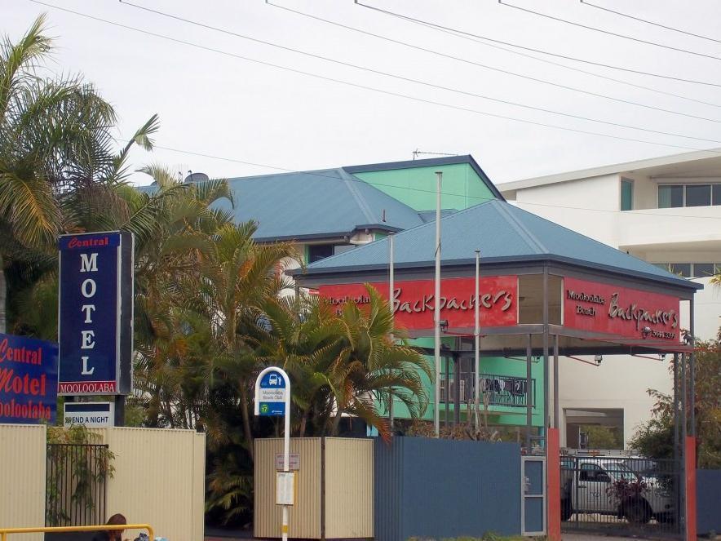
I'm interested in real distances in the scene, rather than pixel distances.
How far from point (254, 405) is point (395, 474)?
9.96 feet

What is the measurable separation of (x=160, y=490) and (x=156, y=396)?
5287 millimetres

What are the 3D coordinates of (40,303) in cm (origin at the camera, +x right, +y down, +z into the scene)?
(-593, 62, 2225)

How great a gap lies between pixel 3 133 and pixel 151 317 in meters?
5.24

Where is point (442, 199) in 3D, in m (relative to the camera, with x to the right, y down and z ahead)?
(3.42, -2.96, 50.19)

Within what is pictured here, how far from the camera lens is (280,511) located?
21.7 metres

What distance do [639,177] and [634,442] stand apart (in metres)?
27.7

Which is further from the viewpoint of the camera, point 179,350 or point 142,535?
point 179,350

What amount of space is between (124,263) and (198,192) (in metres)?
13.2

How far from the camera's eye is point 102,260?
720 inches

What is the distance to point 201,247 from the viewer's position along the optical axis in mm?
24281

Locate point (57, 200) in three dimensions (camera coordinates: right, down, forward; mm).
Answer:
(-5245, -1214, 20797)

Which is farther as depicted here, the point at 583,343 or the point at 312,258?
the point at 312,258

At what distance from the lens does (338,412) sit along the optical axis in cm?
2245

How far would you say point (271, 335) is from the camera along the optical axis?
22.8 metres

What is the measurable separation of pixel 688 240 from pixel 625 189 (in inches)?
171

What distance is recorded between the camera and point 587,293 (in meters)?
28.1

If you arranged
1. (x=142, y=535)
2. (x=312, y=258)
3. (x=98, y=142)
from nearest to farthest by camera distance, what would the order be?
(x=142, y=535) → (x=98, y=142) → (x=312, y=258)

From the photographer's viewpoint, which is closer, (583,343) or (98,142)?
(98,142)

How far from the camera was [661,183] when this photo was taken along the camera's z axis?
62.5 meters

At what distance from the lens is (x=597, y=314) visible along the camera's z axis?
28.4 m

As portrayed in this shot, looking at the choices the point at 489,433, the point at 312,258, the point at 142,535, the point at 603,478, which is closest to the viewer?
the point at 142,535

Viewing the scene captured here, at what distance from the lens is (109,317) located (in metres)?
18.2
